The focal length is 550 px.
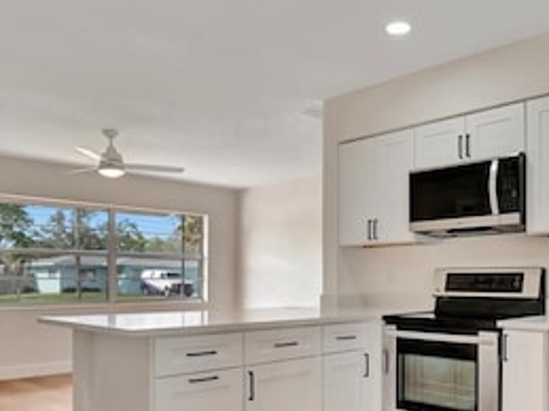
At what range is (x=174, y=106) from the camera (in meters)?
4.77

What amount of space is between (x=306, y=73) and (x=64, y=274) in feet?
15.1

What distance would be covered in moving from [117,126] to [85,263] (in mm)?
2589

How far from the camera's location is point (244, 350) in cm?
275

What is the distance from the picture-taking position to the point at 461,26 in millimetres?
3089

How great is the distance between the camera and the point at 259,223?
8267 mm

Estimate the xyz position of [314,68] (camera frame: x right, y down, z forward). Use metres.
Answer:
(0.30, -0.88, 3.81)

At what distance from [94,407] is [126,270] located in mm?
4921

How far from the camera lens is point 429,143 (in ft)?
11.8

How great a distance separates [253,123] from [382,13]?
89.7 inches

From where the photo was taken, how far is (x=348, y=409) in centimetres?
319

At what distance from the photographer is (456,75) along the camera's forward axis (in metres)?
3.52

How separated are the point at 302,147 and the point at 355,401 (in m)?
3.23

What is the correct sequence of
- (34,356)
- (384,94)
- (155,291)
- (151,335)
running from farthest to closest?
(155,291), (34,356), (384,94), (151,335)

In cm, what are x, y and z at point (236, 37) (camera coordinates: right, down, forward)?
(-18, -94, 340)

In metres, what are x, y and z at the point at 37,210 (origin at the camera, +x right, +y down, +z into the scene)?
(-2.71, 0.12, 7.06)

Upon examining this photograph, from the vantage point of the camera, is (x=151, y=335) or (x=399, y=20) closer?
(x=151, y=335)

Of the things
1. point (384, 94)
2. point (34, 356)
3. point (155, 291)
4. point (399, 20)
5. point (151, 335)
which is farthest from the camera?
point (155, 291)

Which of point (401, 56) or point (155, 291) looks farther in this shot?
point (155, 291)

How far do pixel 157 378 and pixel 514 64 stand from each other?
103 inches

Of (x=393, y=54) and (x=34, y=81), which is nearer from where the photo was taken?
(x=393, y=54)

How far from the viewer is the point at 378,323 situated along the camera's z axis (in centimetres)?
341

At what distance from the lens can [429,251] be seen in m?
3.79
